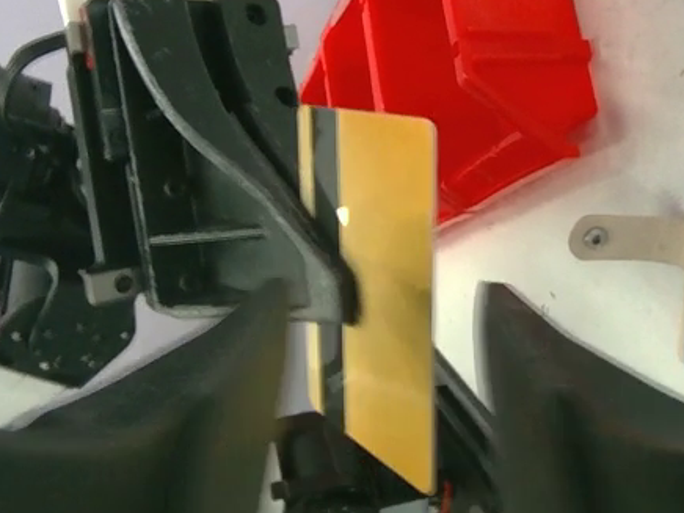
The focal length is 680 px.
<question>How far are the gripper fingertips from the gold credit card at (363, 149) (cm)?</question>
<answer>3.4</answer>
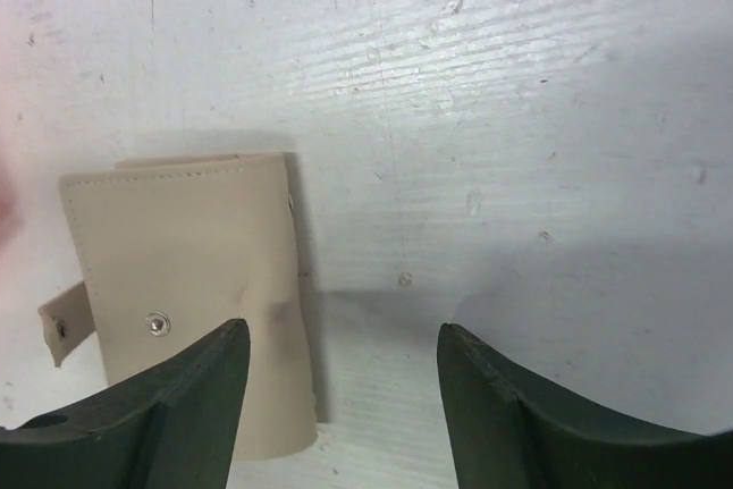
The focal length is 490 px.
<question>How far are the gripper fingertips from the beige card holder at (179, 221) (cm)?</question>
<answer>6.2</answer>
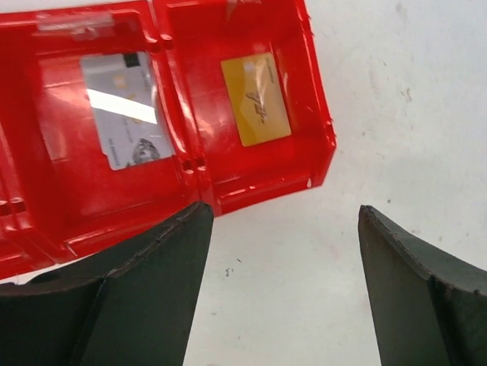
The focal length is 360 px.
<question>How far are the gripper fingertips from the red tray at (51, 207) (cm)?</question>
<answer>22.9</answer>
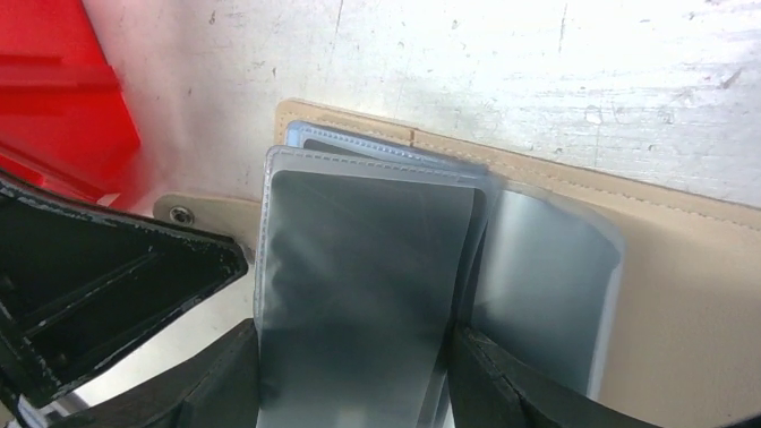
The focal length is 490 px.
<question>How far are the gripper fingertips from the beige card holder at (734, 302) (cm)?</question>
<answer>9.4</answer>
